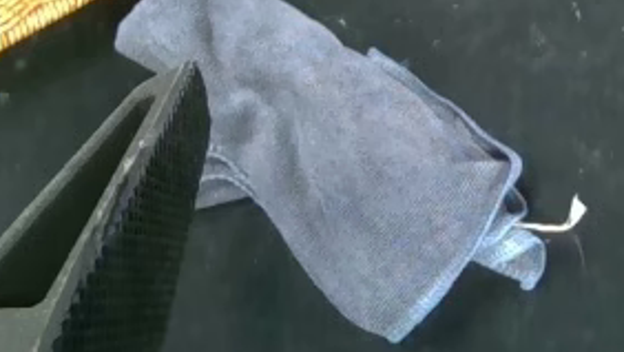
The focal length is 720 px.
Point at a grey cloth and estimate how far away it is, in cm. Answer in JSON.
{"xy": [366, 164], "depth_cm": 26.6}
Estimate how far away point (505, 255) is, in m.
0.272
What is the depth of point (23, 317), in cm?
7.1
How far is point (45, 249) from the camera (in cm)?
8.1
